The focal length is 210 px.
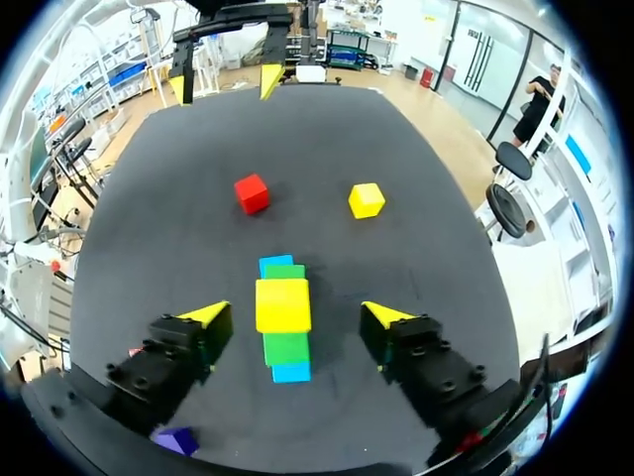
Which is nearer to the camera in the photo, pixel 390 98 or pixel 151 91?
pixel 390 98

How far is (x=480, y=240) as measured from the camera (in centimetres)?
24.7

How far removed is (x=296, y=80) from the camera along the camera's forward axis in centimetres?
178.9

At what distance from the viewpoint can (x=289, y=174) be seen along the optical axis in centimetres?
28.6

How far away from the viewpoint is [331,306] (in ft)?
0.651

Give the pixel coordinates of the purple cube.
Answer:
(179, 438)

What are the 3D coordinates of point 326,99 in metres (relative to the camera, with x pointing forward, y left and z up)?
(0.420, -0.054, 0.307)

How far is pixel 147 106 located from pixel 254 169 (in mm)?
3486

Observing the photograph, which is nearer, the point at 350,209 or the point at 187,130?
the point at 350,209

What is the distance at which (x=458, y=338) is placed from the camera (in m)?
0.175

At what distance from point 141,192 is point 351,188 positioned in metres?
0.330

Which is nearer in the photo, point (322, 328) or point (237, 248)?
point (322, 328)

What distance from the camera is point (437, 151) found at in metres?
1.655

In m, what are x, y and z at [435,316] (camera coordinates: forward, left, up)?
(0.191, -0.151, -0.099)

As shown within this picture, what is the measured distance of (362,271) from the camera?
0.219 m

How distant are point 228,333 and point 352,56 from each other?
13.551 feet

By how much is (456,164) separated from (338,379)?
221.6 cm

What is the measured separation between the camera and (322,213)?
0.254 metres
